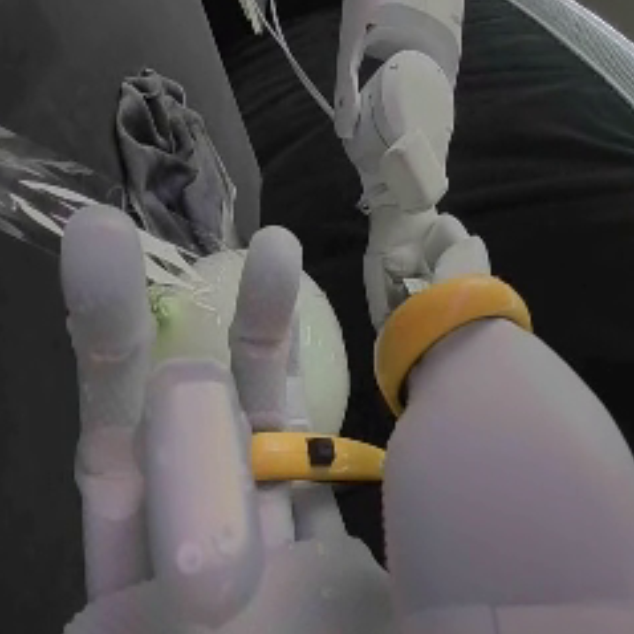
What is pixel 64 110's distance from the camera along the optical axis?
0.741 feet

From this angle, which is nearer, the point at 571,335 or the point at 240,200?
the point at 240,200

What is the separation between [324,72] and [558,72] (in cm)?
121.2

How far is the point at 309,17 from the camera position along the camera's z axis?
2378 millimetres

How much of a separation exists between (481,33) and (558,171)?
3.661 feet

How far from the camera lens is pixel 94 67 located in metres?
0.263

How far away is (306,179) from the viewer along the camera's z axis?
1332mm

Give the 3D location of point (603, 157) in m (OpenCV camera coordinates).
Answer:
(1.114, -0.546, 1.105)

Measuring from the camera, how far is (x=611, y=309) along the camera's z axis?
81.5 cm

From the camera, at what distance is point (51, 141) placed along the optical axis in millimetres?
210

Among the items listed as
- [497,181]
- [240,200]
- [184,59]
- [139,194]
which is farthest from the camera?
[497,181]

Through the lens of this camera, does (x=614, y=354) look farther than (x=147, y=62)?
Yes

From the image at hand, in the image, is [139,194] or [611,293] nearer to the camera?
[139,194]

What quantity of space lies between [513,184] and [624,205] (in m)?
0.434

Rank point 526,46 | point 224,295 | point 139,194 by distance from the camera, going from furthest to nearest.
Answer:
1. point 526,46
2. point 139,194
3. point 224,295

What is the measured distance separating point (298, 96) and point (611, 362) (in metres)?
1.617

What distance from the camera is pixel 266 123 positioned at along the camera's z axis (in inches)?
64.53

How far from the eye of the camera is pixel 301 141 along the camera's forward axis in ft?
4.856

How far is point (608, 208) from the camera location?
0.987 meters

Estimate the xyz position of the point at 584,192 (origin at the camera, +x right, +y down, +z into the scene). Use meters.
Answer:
(0.939, -0.386, 1.041)

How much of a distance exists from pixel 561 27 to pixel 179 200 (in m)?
2.319

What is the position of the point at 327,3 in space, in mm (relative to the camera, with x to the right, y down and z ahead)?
(37, -1893, 2373)

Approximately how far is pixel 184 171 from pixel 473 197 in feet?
3.324
